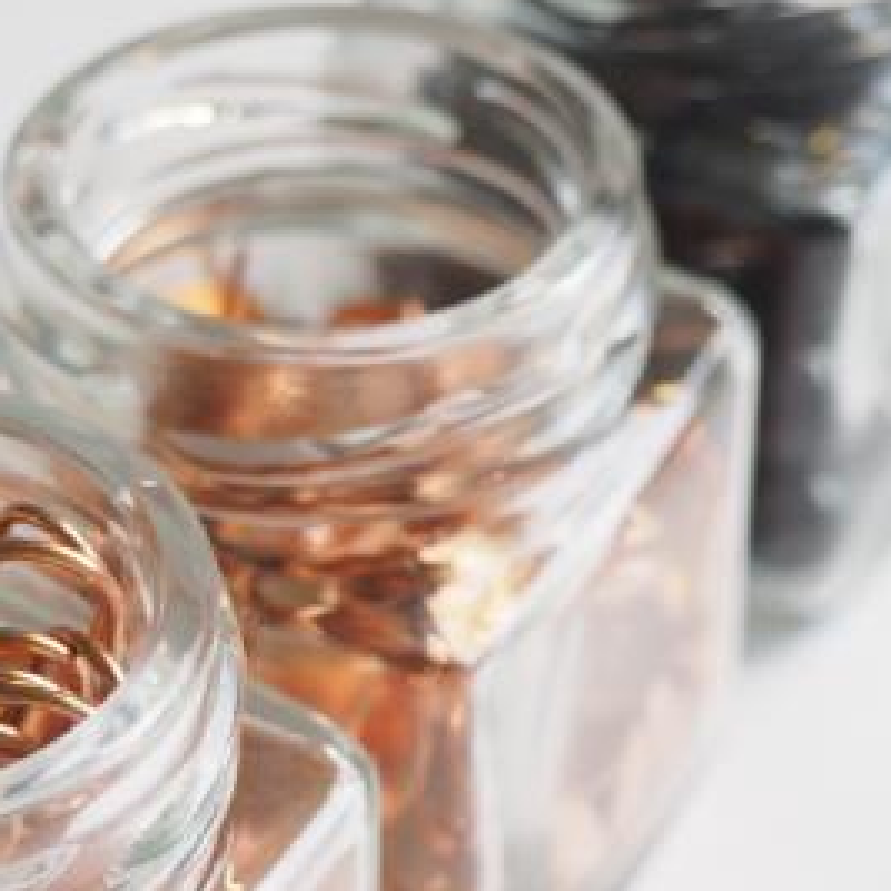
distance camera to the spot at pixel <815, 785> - 0.398 m
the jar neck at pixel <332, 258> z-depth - 0.384 m
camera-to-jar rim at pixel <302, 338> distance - 0.343 m
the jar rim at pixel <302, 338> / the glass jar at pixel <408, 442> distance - 0.010 m
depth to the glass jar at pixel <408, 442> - 0.346 m
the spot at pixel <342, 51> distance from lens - 0.375 m
